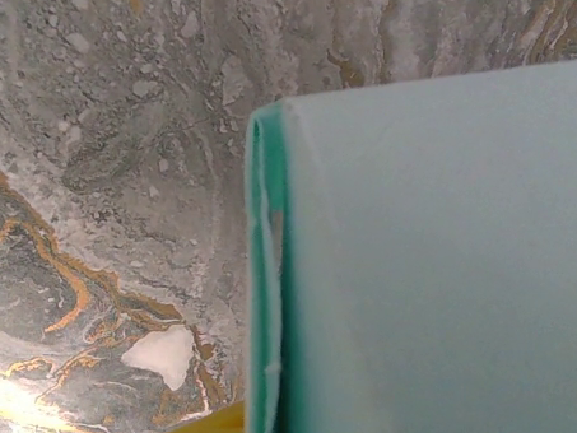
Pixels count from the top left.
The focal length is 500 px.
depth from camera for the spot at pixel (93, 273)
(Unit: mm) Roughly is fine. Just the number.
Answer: 120
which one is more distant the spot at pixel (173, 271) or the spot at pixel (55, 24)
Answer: spot at pixel (173, 271)
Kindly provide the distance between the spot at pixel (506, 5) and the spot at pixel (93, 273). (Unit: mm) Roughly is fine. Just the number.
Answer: 141
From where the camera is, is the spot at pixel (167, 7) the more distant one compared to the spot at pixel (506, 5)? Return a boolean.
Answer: false
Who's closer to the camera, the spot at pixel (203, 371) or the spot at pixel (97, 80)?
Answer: spot at pixel (97, 80)
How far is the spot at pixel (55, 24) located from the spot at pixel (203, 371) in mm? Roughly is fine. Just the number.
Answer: 98
